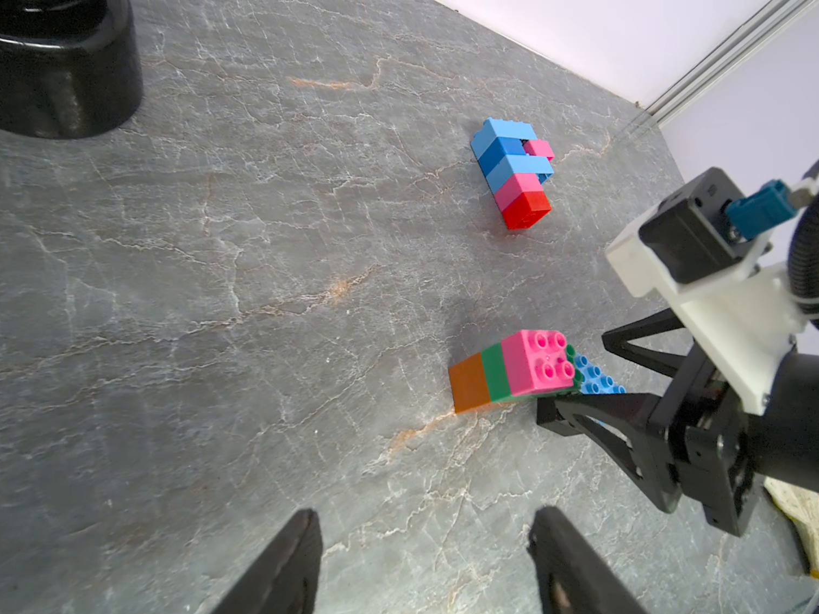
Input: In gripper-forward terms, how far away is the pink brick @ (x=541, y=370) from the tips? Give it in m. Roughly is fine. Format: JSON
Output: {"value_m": 0.10}
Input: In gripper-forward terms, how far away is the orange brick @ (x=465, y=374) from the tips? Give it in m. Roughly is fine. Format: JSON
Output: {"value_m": 0.14}
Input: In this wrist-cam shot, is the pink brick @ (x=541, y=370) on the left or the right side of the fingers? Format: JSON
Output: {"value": "right"}
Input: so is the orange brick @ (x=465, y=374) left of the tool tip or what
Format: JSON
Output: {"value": false}
